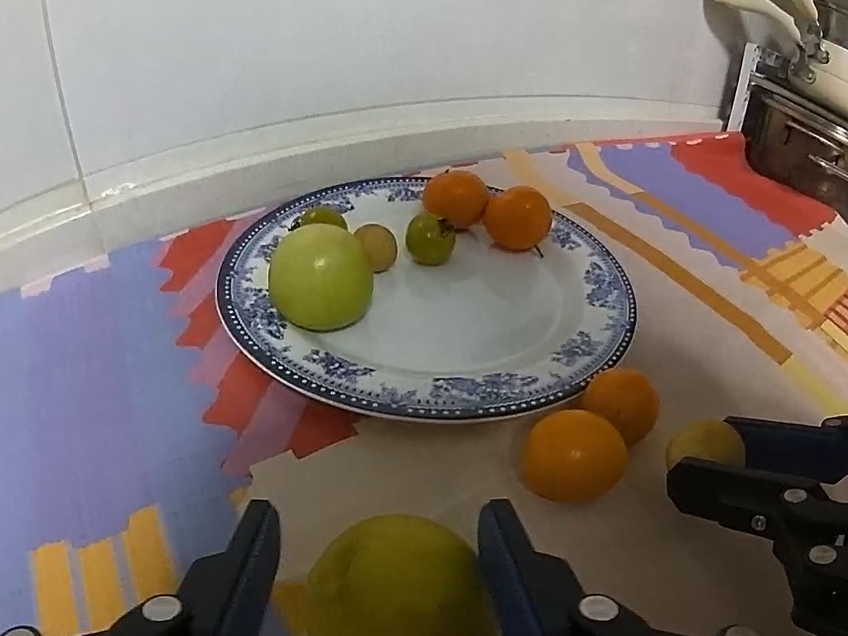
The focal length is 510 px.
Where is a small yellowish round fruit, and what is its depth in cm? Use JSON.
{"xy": [705, 443], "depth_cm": 14.4}
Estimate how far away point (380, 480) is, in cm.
18.1
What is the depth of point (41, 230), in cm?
25.2
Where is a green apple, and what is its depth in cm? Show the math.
Position in the image: (320, 281)
Endpoints: (320, 224), (320, 333)
Apparent span = 333 − 224 = 109 px
Physical span ≈ 5.0 cm
Distance = focal length × physical span ÷ apparent span = 510 × 5.0 ÷ 109 = 23.4 cm
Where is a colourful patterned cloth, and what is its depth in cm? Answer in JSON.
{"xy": [50, 401], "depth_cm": 20.9}
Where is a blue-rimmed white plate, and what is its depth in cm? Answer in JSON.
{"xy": [611, 317], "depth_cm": 23.2}
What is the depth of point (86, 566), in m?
0.15
